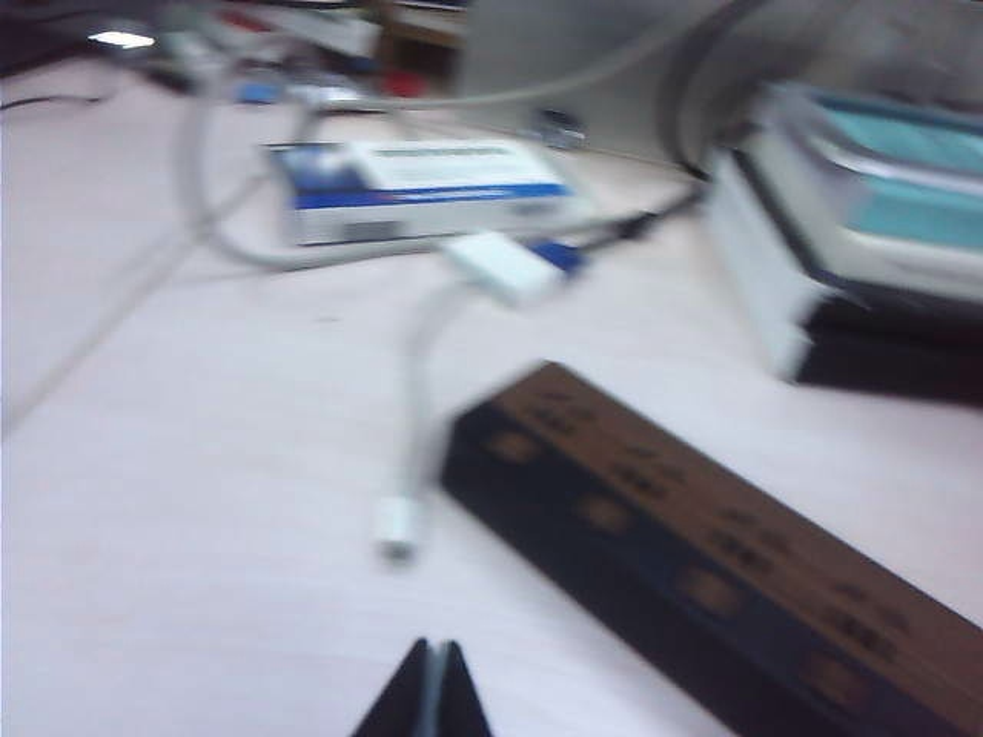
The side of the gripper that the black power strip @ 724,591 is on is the right.
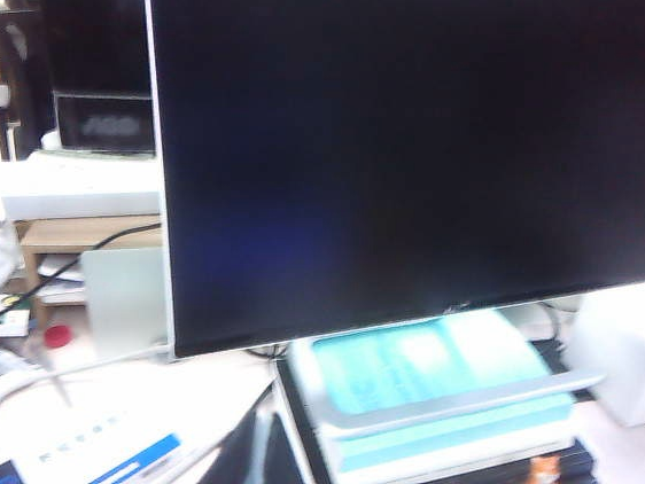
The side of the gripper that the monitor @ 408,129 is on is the right.
